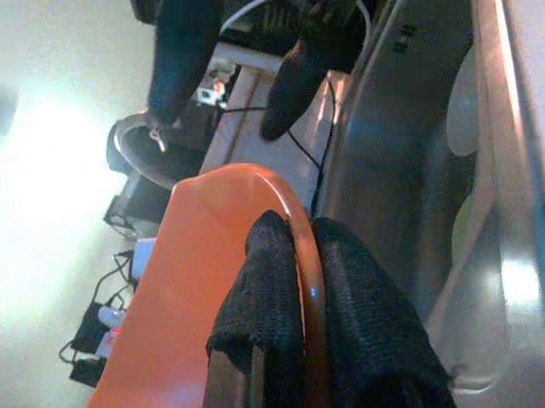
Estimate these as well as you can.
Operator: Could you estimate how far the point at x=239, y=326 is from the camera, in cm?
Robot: Approx. 6.0 cm.
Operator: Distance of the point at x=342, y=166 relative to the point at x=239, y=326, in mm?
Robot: Approx. 554 mm.
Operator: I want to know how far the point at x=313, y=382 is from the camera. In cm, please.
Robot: Approx. 6.2 cm.
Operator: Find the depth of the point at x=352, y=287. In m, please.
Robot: Approx. 0.065 m.
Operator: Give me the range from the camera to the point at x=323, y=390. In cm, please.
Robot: Approx. 6.1 cm.
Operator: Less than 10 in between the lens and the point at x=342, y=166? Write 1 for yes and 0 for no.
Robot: 0
